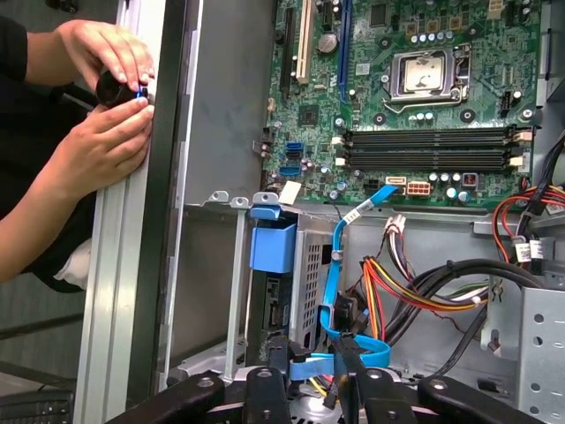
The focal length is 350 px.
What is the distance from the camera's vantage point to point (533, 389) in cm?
15.5

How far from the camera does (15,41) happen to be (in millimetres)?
499

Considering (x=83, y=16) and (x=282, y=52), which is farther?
(x=83, y=16)

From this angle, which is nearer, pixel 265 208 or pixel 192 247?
pixel 265 208

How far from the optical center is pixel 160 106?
0.236 m

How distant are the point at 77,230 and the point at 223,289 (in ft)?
2.037

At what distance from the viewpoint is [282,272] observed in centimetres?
21.2

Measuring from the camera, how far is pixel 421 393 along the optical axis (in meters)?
0.106

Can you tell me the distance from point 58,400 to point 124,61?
589 millimetres

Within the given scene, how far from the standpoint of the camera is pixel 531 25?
0.954 feet

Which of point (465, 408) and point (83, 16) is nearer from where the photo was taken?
point (465, 408)

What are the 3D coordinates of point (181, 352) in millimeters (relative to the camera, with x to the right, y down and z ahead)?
(-75, 101, 259)

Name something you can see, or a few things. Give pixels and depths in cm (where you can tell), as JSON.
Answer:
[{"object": "disk", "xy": [274, 305], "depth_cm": 21.6}, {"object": "blue flat cable", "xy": [332, 285]}]

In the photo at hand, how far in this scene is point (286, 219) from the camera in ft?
0.733

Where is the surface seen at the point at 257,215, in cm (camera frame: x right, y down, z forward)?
(-1.5, -0.1, 21.6)

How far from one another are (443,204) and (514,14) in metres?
0.171

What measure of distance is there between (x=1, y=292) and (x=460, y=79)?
234.4cm

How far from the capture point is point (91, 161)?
0.443 meters
